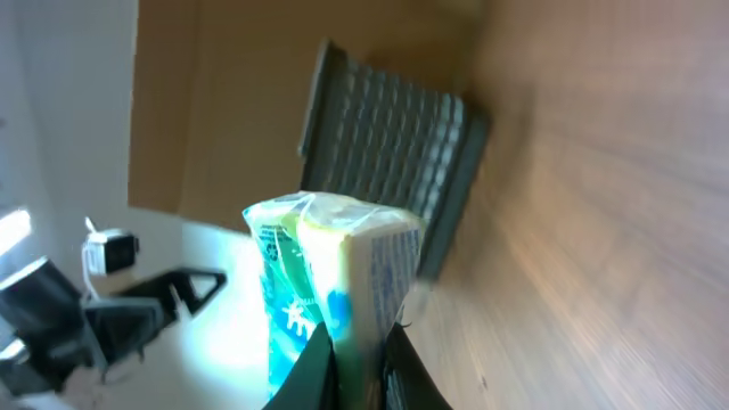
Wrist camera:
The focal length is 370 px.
- Estimate how far from the lens the spot at pixel (608,156) is. In inches, please. A rough figure will do. Number only.
= 12
- If you measured straight from the spot at pixel (604,67) to the spot at pixel (188,103) with a ruler, what would you get (inches)? A rough figure will do. Number only.
= 32
- Tell me whether the spot at pixel (604,67) is closer to the camera than the spot at pixel (668,335).
= No.
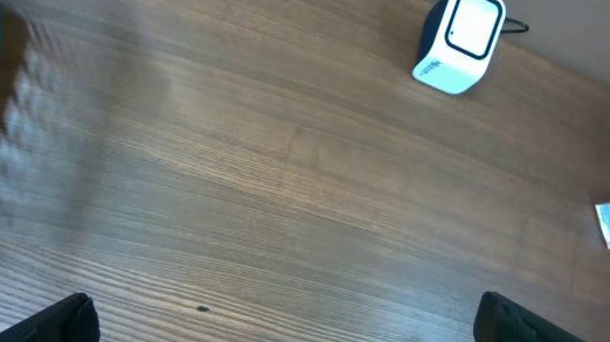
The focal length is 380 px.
- Estimate how far from the lens the spot at pixel (243,340) is. In inches, please. A rough figure will do. Number only.
= 16
- If you measured straight from the spot at pixel (223,293) to the spot at pixel (508,30) with a ruler, what would you get (inches)? A rough figure will do. Number only.
= 24
- Tell me whether the spot at pixel (223,293) is closer to the camera than the spot at pixel (515,161).
= Yes.
